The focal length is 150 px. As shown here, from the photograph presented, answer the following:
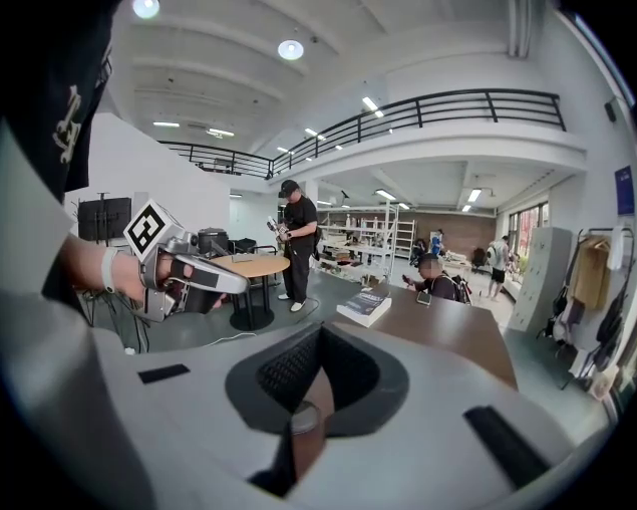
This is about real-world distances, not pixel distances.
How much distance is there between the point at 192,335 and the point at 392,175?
5.158 m

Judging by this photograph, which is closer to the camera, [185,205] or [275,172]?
[185,205]

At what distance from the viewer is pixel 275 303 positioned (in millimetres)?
2239

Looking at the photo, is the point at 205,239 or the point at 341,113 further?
the point at 341,113

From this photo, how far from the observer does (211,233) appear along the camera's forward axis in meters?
2.440

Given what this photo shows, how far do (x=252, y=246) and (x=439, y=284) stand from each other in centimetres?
315.4

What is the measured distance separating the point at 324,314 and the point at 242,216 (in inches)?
225.89

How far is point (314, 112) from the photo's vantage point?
13.759 ft

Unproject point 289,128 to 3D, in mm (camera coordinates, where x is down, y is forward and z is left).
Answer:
(-5322, 5134, 1248)

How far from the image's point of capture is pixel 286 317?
75.58 inches

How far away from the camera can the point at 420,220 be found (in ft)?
18.134

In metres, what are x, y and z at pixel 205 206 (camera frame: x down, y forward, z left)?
(-1.055, 2.786, 2.501)

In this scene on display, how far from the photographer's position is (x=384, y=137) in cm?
208.6

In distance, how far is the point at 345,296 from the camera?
264.9 centimetres

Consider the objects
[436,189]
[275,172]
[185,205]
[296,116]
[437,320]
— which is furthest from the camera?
[275,172]

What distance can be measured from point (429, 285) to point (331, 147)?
3726 millimetres

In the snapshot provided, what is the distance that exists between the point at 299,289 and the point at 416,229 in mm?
5958

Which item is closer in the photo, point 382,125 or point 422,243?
point 382,125

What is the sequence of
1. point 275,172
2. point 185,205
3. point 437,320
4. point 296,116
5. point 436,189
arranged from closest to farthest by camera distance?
point 437,320 → point 185,205 → point 436,189 → point 296,116 → point 275,172

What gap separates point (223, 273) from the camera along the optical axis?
7.15 inches

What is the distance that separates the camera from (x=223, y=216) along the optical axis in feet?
10.667

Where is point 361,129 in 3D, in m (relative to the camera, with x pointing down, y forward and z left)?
(-2.782, 2.663, -0.946)

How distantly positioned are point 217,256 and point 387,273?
322.3 cm
